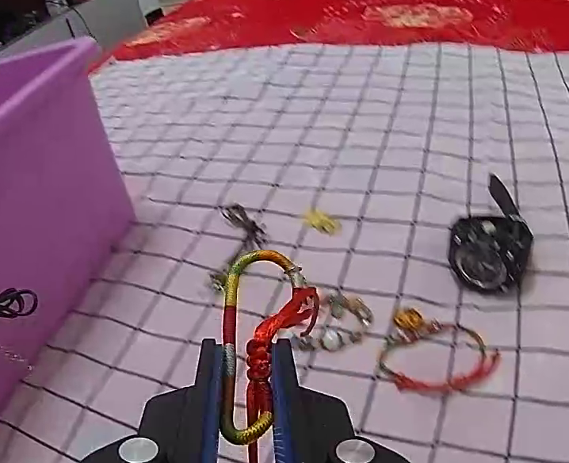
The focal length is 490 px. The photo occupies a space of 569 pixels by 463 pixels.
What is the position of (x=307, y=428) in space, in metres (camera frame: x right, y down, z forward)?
(0.005, 0.036, 0.085)

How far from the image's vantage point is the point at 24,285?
1.107ft

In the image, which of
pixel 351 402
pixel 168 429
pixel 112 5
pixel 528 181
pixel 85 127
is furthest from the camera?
pixel 112 5

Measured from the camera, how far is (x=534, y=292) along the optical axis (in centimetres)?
33.2

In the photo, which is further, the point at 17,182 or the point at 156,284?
the point at 156,284

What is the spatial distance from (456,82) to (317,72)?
20.3 cm

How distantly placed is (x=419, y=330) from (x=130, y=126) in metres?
0.51

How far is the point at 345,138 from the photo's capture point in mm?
536

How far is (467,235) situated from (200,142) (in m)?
0.36

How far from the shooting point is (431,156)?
0.48m

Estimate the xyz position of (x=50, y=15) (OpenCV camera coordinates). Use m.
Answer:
(-1.110, -1.061, 1.996)

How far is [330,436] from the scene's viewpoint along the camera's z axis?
0.273 feet

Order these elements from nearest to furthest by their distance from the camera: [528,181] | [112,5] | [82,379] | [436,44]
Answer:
[82,379] → [528,181] → [436,44] → [112,5]

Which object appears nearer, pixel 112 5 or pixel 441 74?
pixel 441 74

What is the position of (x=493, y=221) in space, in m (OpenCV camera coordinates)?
(0.165, -0.008, 0.359)

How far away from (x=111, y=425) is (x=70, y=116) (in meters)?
0.24

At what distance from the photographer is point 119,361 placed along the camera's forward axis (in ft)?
1.13

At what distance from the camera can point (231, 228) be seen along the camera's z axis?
44.7 cm

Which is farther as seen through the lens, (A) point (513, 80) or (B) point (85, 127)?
(A) point (513, 80)

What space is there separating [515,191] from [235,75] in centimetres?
47.1

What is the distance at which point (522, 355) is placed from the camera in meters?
0.29

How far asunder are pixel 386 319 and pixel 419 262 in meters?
0.06

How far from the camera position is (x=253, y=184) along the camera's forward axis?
0.49 m
